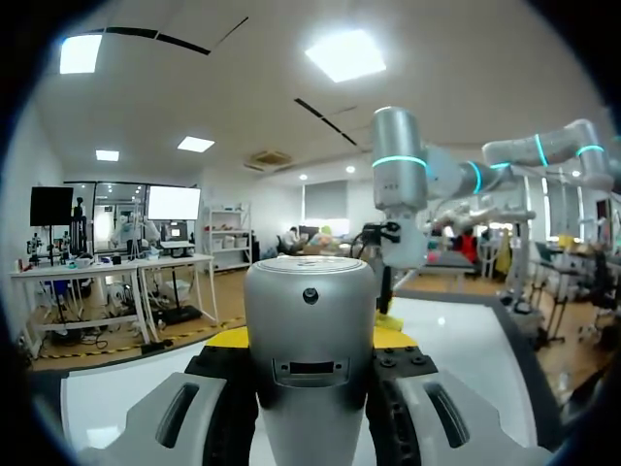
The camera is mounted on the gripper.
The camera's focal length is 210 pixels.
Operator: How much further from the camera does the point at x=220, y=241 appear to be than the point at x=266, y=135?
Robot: How much farther the point at x=220, y=241 is than the point at x=266, y=135 from the camera: 1.31 meters.
